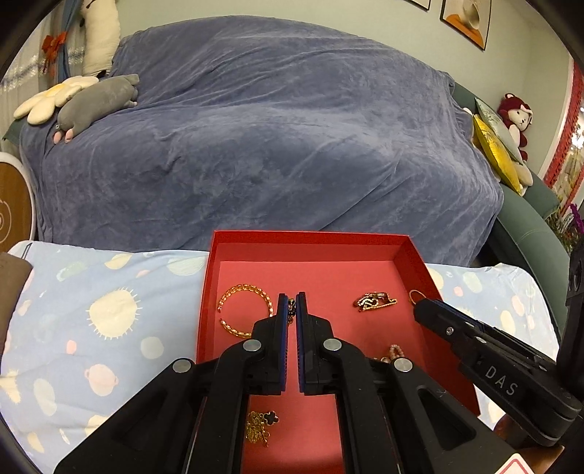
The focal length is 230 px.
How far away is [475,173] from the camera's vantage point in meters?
0.752

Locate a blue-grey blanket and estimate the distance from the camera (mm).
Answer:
(273, 128), 599 mm

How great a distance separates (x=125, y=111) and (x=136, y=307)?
946mm

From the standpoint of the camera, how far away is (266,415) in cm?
15.1

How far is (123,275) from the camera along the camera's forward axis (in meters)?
0.210

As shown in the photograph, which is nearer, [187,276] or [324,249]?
[187,276]

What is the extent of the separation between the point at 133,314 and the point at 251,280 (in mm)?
140

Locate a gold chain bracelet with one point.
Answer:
[248, 291]

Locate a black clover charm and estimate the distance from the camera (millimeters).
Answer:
(271, 417), 150 millimeters

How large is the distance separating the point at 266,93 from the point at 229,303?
0.869 m

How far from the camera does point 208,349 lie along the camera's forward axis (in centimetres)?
16.9

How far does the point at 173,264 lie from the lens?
24.0cm

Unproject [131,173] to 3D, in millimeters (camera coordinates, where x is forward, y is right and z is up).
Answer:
(545, -501, 222)

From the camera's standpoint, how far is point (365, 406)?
4.9 cm

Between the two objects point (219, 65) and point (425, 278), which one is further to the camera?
point (219, 65)

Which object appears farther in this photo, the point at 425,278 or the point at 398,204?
the point at 398,204

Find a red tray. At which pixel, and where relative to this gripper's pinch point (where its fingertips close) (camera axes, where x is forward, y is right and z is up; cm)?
(255, 242), offset (11.4, -4.1, 3.8)

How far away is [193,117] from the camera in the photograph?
626 mm

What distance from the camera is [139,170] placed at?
54.6 cm

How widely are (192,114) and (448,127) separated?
1.224m

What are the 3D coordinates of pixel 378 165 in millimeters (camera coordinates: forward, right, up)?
(635, 262, 247)
